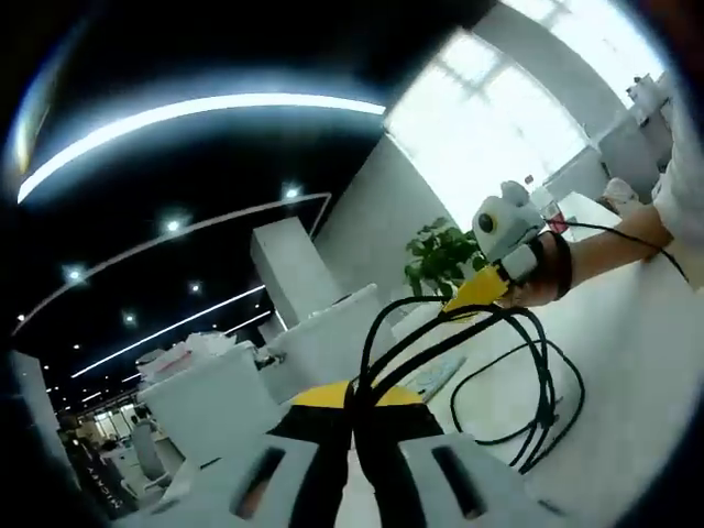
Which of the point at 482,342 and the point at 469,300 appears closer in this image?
the point at 469,300

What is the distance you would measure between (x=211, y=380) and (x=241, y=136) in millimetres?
2385

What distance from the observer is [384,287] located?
3.690 meters

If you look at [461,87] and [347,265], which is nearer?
[461,87]

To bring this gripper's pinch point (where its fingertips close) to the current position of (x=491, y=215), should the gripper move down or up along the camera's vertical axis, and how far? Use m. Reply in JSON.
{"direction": "up", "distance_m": 0.110}

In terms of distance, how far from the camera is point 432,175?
2.492 m

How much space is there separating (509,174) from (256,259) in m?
3.492

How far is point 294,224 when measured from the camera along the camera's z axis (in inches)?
134.14

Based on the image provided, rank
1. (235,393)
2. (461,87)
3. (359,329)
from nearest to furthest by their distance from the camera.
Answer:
1. (235,393)
2. (359,329)
3. (461,87)

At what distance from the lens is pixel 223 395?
493 mm

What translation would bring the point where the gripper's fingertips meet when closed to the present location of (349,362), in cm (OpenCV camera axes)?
(-3.3, 24.8, 57.1)

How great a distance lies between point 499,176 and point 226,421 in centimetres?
267.7

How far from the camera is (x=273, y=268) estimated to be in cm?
291.8

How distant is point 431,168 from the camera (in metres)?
2.473

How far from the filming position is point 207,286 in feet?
12.769

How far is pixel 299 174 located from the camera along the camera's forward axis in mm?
2999

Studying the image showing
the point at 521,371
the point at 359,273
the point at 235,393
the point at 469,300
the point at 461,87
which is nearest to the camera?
the point at 469,300

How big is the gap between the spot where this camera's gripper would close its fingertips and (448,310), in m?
0.076

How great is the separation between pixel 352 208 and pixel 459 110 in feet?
7.472

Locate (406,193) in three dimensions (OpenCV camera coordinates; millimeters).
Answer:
(590, -967, 2831)

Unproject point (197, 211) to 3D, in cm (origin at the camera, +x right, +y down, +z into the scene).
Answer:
(-210.4, -73.1, 239.0)

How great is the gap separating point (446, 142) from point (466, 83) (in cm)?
78.4

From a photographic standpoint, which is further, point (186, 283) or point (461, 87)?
point (186, 283)

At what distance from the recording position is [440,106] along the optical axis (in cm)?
202.8

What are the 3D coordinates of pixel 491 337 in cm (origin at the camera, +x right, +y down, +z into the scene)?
(25.8, 13.6, 39.2)

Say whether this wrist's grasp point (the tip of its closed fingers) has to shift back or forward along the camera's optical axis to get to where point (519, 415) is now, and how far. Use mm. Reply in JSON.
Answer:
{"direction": "forward", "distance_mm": 39}

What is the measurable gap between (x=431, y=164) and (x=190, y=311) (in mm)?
5487
